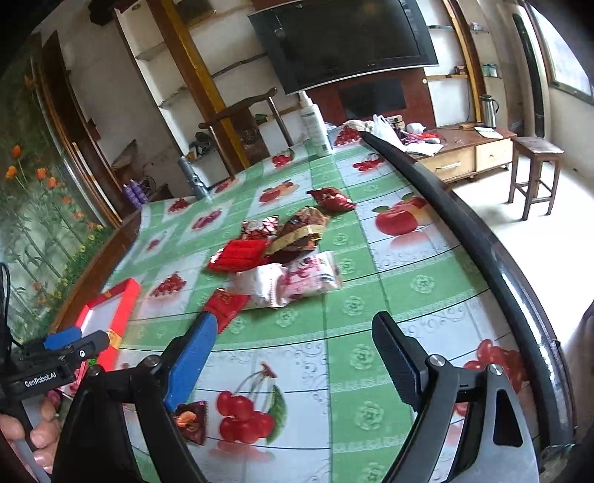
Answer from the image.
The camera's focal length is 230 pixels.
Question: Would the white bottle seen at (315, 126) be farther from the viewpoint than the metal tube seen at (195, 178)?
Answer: nope

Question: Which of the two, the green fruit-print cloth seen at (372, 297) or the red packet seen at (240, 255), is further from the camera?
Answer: the red packet

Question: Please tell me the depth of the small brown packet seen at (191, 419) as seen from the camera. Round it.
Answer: 6 inches

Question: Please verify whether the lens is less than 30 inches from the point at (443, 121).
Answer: nope

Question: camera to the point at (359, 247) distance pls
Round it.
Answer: 10 inches

